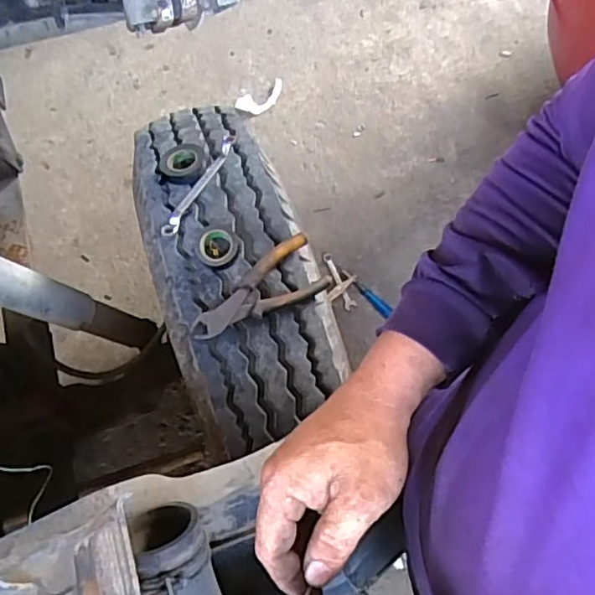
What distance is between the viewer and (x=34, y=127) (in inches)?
61.71

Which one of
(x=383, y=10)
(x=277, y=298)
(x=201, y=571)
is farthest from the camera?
(x=383, y=10)

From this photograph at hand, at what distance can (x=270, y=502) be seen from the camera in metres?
0.353

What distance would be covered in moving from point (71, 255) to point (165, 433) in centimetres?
50.3

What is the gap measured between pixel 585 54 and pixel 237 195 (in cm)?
125.1

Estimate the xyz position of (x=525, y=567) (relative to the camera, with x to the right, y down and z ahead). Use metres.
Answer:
(0.108, 0.128, 0.283)

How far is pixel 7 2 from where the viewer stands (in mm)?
1216

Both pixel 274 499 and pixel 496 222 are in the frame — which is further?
pixel 496 222

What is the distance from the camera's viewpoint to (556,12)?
147.3cm

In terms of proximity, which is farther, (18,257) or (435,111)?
(435,111)

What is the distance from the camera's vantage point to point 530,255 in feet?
1.286

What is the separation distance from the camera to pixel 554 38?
4.985ft

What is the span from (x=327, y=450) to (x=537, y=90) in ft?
5.242

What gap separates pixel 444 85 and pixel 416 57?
0.125 m

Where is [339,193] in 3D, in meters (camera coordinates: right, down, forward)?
(0.110, -0.272, 1.555)

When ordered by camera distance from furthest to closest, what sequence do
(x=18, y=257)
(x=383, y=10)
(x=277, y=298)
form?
(x=383, y=10)
(x=18, y=257)
(x=277, y=298)

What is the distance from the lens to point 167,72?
5.489 ft

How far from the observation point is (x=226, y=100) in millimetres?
1689

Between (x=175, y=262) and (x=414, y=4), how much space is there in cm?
149.3

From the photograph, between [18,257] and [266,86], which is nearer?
[18,257]

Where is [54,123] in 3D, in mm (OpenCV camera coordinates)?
(-641, -459, 1577)

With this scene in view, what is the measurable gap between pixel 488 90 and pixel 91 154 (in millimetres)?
1099

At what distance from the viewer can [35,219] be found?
149.6 centimetres
